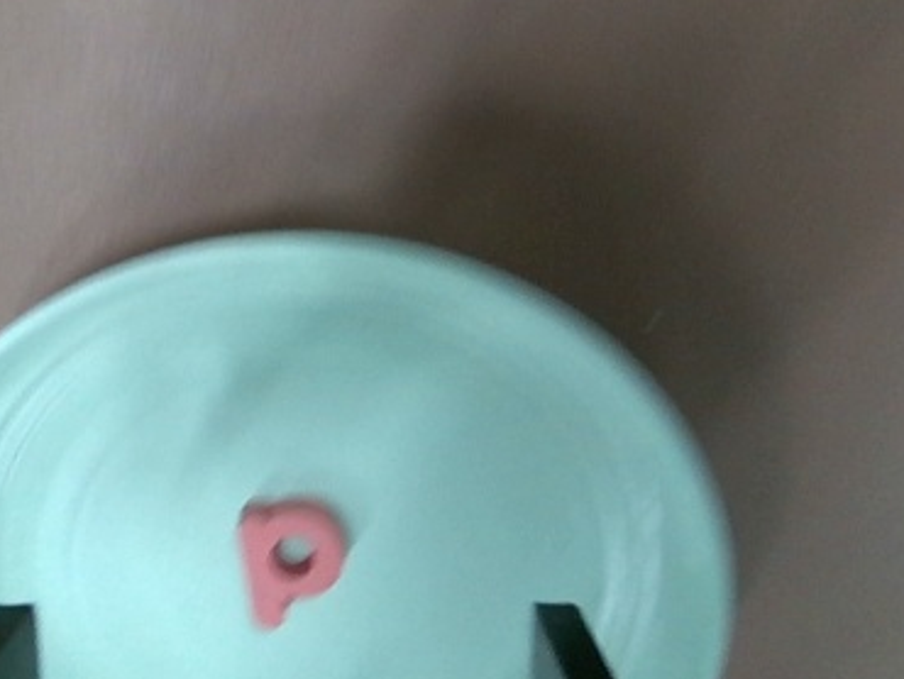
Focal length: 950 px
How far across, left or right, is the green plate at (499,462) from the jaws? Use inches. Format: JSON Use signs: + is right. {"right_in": 1.8}
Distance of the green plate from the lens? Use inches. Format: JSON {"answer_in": 8.8}
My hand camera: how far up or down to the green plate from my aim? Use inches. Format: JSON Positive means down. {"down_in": -0.5}
